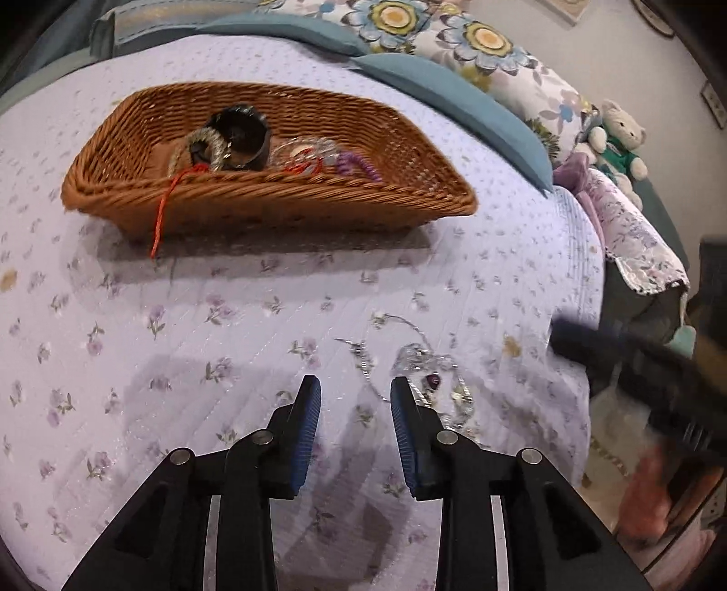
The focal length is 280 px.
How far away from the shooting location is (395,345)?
0.169 m

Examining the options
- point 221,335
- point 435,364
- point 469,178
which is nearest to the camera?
point 221,335

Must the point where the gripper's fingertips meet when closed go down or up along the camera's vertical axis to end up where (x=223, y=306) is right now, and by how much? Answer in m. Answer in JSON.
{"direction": "up", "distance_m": 0.037}

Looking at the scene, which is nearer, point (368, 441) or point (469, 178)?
point (368, 441)

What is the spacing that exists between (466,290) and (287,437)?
0.191m

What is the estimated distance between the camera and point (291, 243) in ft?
0.602

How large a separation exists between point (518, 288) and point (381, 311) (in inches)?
6.90

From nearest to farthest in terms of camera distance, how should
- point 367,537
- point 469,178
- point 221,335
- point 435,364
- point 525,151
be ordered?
point 367,537 → point 221,335 → point 435,364 → point 469,178 → point 525,151

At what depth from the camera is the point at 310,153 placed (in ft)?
0.606

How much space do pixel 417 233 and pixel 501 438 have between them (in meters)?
0.181

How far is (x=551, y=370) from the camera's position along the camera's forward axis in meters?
0.212

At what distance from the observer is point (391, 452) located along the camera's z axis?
0.422ft

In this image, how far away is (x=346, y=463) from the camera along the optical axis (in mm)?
119

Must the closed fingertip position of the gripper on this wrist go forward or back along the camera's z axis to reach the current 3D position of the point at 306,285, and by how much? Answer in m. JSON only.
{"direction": "forward", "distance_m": 0.040}

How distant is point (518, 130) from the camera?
54.3cm

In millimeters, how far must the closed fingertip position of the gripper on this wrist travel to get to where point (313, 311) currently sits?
53

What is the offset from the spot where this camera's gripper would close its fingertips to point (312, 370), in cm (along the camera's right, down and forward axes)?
(-2.3, -0.4, 1.0)

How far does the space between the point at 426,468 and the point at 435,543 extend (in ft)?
0.280

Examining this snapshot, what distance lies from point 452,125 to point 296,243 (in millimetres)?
605

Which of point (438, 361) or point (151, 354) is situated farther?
point (438, 361)

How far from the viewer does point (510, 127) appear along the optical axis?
0.539 m

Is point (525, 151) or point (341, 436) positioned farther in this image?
point (525, 151)

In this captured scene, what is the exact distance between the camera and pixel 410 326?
0.181 metres

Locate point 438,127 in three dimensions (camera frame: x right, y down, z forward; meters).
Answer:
(0.175, -0.401, 0.499)

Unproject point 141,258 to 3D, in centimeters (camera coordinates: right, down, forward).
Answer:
(-13.0, -3.2, 13.0)

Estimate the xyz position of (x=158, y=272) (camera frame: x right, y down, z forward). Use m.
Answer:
(-0.115, -0.022, 0.131)

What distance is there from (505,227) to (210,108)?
1.249ft
